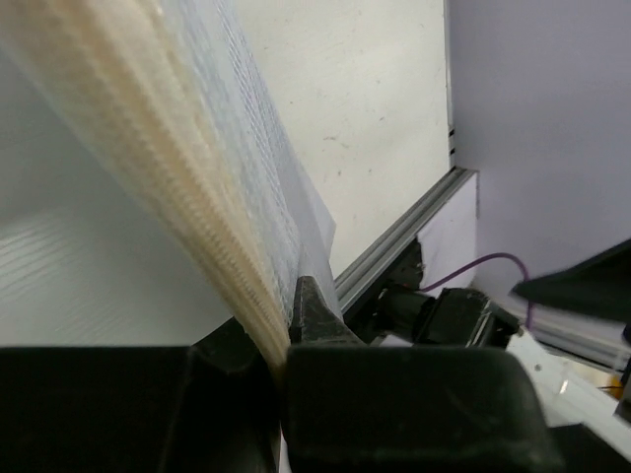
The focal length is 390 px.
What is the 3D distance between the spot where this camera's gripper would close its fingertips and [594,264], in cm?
12.6

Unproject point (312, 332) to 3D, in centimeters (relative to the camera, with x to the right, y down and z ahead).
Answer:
(0.1, 2.1, 8.9)

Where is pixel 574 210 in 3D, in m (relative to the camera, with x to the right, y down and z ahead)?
(0.383, -0.043, 0.551)

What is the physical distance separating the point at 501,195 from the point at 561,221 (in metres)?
0.092

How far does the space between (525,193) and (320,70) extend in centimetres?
41.9

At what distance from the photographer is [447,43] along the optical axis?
46.7cm

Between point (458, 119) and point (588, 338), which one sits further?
point (588, 338)

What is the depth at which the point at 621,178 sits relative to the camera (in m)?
0.488

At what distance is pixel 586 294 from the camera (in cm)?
14.7

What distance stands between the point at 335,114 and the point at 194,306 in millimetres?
205

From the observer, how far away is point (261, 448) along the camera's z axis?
0.245ft

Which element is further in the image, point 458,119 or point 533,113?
point 458,119

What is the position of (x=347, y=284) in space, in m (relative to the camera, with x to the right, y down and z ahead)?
(0.043, 0.048, 0.424)

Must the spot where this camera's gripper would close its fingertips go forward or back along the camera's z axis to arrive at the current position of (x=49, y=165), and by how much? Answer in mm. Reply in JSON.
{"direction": "forward", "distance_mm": 47}

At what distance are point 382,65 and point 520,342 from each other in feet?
1.016

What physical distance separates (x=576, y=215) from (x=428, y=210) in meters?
0.222

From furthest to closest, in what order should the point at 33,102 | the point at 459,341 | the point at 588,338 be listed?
the point at 588,338 > the point at 459,341 > the point at 33,102

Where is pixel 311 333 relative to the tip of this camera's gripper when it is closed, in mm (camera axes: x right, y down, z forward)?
(6, 5, -61)

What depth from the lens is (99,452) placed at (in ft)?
0.099

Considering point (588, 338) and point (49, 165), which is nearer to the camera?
point (49, 165)

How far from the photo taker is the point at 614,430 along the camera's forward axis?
1.185ft

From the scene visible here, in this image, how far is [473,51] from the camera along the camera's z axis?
50.9cm

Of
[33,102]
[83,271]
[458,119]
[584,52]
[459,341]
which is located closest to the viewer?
[33,102]

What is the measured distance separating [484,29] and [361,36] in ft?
0.786

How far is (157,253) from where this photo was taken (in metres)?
0.253

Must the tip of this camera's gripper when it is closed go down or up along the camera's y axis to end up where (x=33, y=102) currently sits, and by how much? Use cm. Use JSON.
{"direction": "up", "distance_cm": 8.3}

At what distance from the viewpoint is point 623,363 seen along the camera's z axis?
0.613 m
